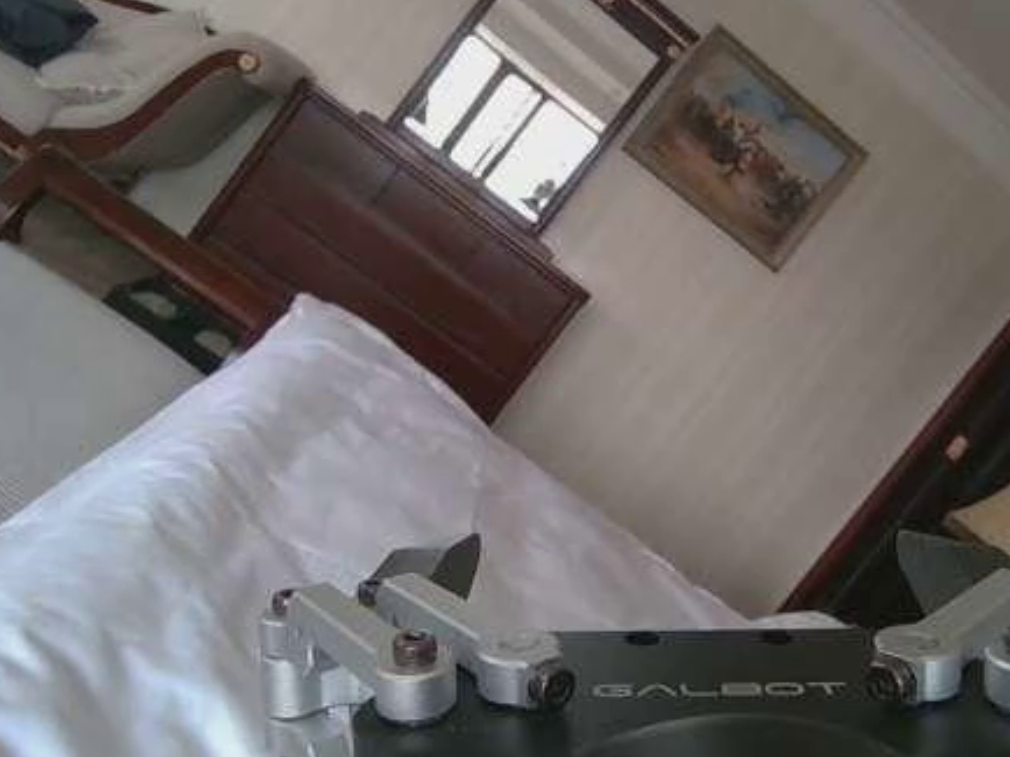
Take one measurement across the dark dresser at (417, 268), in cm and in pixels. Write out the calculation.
Actual size ≈ 113.2 cm
Edges: (249, 153), (541, 353)
Size in pixels = √((541 − 249)² + (353 − 153)²) = 354 px
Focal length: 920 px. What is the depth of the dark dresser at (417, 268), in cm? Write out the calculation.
Distance = focal length × actual size / size in pixels = 920 × 113.2 / 354 = 294.2 cm
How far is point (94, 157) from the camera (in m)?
2.583
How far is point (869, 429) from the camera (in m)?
3.927
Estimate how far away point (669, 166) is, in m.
3.594
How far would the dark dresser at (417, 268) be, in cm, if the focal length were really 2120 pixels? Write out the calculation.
Distance = focal length × actual size / size in pixels = 2120 × 113.2 / 354 = 677.9 cm
